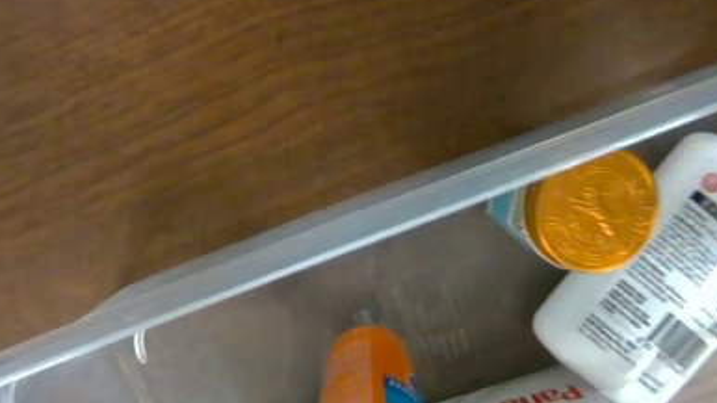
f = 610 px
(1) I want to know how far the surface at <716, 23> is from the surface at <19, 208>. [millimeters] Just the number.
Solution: 268
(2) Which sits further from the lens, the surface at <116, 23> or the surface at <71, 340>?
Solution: surface at <116, 23>
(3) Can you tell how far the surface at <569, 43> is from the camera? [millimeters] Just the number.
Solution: 224
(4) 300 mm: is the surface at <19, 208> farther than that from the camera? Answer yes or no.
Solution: no
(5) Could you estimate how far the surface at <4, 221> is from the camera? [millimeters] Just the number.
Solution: 225
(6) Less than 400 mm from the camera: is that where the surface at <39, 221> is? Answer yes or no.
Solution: yes
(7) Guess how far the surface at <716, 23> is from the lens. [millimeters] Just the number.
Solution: 226
